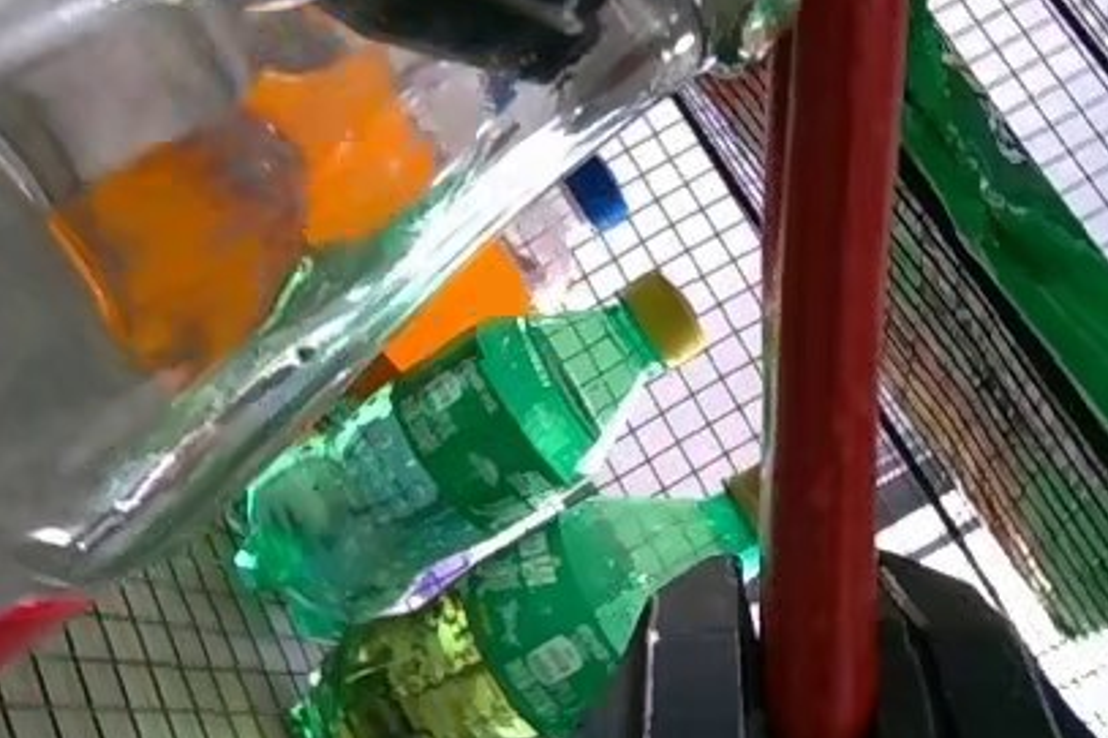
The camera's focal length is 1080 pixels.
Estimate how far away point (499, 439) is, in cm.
32.0
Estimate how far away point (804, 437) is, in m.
0.069
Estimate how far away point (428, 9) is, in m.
0.070
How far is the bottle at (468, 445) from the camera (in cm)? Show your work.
Physical span ~ 16.0 cm
Endpoints: (248, 583), (689, 308)
Span in pixels = sqrt((689 - 248)**2 + (583 - 308)**2) = 520 px
Distance from the camera = focal length * physical span / span in pixels = 1080 * 16.0 / 520 = 33.2 cm
